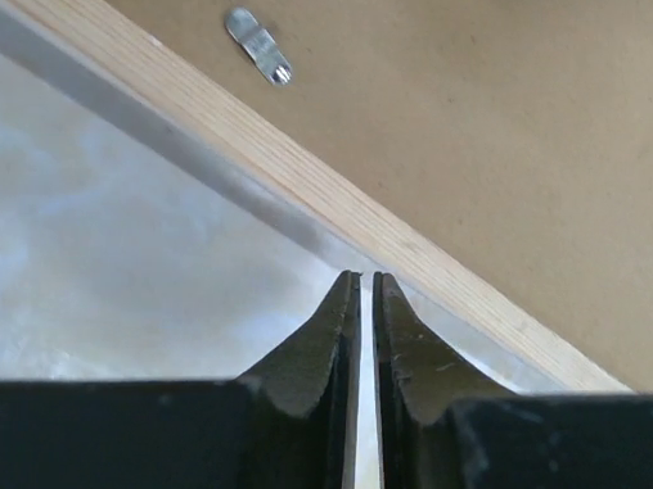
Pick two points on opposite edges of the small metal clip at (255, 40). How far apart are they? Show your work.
Actual size ≈ 2.4 cm
Opposite edges: (230, 10), (288, 81)
Size in the image = √((288 - 230)² + (81 - 10)²) = 92 px
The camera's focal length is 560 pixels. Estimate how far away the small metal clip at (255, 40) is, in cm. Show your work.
Depth = focal length · actual size / size in the image = 560 · 2.4 / 92 = 14.6 cm
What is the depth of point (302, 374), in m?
0.08
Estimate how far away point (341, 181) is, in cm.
16.4
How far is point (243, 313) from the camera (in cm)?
17.0
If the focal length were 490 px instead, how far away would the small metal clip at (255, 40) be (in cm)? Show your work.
Depth = focal length · actual size / size in the image = 490 · 2.4 / 92 = 12.8 cm
